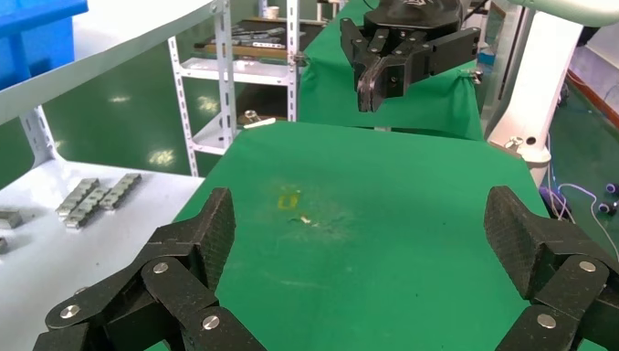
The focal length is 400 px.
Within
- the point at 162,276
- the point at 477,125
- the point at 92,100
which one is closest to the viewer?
the point at 162,276

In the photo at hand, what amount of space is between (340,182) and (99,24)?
1.418ft

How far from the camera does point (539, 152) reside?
172.9 centimetres

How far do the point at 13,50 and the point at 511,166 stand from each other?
792 mm

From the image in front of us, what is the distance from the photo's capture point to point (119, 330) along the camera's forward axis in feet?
0.325

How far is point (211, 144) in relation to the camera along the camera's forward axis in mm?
1699

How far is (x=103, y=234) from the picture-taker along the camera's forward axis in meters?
0.765

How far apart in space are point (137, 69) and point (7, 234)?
305.3cm

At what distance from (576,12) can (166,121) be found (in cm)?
256.2

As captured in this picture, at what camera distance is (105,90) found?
309.3 cm

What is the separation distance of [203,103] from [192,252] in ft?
9.485

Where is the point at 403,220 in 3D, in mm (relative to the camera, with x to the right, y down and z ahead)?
(151, 72, 631)

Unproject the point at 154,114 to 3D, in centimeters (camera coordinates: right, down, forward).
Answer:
(-105.9, -41.8, 278.2)

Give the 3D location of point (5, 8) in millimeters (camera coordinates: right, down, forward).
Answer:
(-297, -164, 402)

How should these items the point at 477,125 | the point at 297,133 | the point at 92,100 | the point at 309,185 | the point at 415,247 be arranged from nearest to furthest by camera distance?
1. the point at 415,247
2. the point at 309,185
3. the point at 297,133
4. the point at 477,125
5. the point at 92,100

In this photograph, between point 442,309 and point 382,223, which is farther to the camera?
point 382,223

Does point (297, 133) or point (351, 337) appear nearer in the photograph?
point (351, 337)

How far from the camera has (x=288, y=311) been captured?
1.587 feet

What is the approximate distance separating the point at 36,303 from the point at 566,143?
3.051 meters

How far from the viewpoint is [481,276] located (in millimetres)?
536

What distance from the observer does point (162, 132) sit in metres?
2.572

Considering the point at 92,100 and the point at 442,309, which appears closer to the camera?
the point at 442,309

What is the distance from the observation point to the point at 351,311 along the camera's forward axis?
0.485 metres
